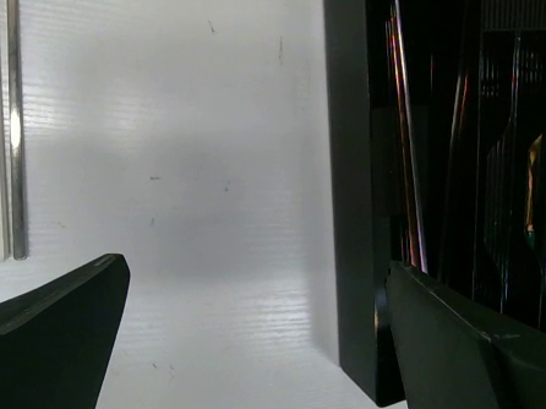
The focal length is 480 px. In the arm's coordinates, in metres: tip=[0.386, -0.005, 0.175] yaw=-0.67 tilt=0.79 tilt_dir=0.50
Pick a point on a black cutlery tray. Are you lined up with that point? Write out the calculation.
Black cutlery tray: at (524, 9)
Going straight down, the gripper lands at: (167, 200)
Offset right in the picture ≈ 0.271 m
Offset up in the picture ≈ 0.137 m
Picture right, in the arm's axes = (cos(yaw), sin(yaw)) = (cos(-0.67), sin(-0.67)) = (0.784, -0.621)
Picture up, in the arm's axes = (-sin(yaw), cos(yaw)) = (0.621, 0.784)
Move = offset right × picture right + offset up × picture up = 0.271 × (0.784, -0.621) + 0.137 × (0.621, 0.784) = (0.298, -0.061) m
New position = tip + move = (0.386, -0.005) + (0.298, -0.061) = (0.684, -0.066) m
Distance to move = √(0.298² + (-0.061)²) = 0.304 m
Lined up (within 0.02 m)? 0.304 ≥ 0.02, so no
